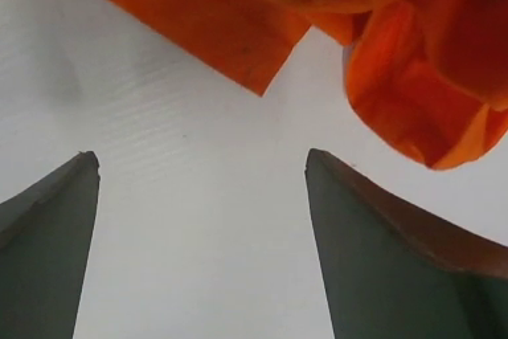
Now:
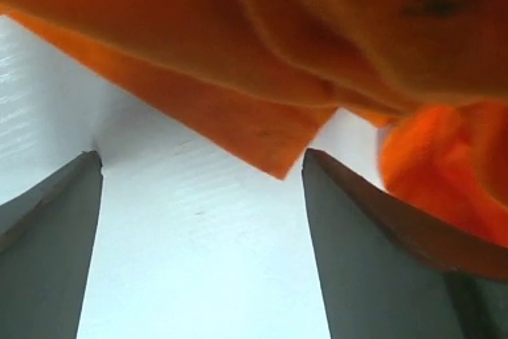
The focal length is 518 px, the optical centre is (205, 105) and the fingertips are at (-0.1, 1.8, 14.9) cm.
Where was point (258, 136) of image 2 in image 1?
[240, 54]
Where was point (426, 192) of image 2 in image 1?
[389, 106]
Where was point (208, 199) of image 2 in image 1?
[193, 120]
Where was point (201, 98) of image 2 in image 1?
[189, 16]
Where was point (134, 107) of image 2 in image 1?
[127, 26]
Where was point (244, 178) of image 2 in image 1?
[227, 97]
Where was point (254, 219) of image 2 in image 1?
[237, 142]
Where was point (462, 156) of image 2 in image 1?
[419, 71]
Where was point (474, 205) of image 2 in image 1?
[430, 114]
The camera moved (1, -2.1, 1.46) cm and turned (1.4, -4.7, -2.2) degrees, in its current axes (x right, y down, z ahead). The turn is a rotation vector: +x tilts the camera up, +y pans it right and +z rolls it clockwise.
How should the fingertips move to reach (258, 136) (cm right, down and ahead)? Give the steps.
Same point in image 1: (240, 54)
Lens distortion: small
Corrected for the turn = (240, 54) rotated by (-1.4, 4.7, 2.2) degrees = (285, 69)
Parallax in y = 69 − 136 = -67 px
Pixels from centre = 69 − 105 = -36 px
Depth = (focal length × move down − pixels from centre × move ahead) / parallax = (518 × (-2.1) − (-36) × 1.46) / (-67) = (-1087.8 − (-52.56)) / (-67) = -1035.24 / (-67) = 15.5 cm
Right of the camera = (x − centre x) × depth / focal length = (258 − 205) × 15.5 / 518 = 1.6 cm
Down from the camera = (y − centre y) × depth / focal length = (136 − 105) × 15.5 / 518 = 0.9 cm
Offset = (right, down, depth) − fingertips = (1.6, 0.9, 15.5) − (-0.1, 1.8, 14.9) = (1.7, -0.9, 0.6) cm
If I closed now, would that point be between the fingertips? maybe
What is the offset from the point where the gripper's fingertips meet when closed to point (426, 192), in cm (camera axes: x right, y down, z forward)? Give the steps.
Same point in image 1: (389, 106)
Lens distortion: small
Corrected for the turn = (389, 106) rotated by (-1.4, 4.7, 2.2) degrees = (438, 127)
Parallax in y = 127 − 192 = -65 px
Pixels from centre = 127 − 105 = 22 px
Depth = (focal length × move down − pixels from centre × move ahead) / parallax = (518 × (-2.1) − 22 × 1.46) / (-65) = (-1087.8 − 32.12) / (-65) = -1119.92 / (-65) = 17.2 cm
Right of the camera = (x − centre x) × depth / focal length = (426 − 205) × 17.2 / 518 = 7.3 cm
Down from the camera = (y − centre y) × depth / focal length = (192 − 105) × 17.2 / 518 = 2.9 cm
Offset = (right, down, depth) − fingertips = (7.3, 2.9, 17.2) − (-0.1, 1.8, 14.9) = (7.4, 1.1, 2.3) cm
If I closed now, would that point be between the fingertips? no
